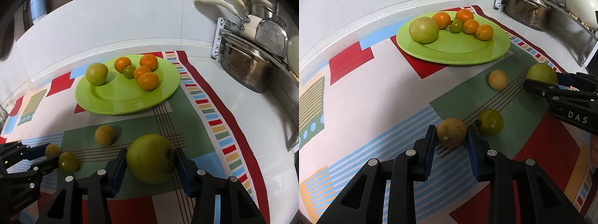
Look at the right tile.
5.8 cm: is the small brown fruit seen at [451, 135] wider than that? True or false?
false
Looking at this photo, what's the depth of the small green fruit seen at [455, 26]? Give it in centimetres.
roughly 22.4 cm
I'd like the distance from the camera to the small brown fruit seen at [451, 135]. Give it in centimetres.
roughly 10.3 cm
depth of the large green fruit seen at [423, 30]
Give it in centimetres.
roughly 18.2 cm
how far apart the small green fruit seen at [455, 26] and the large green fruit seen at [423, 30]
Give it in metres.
roughly 0.074 m
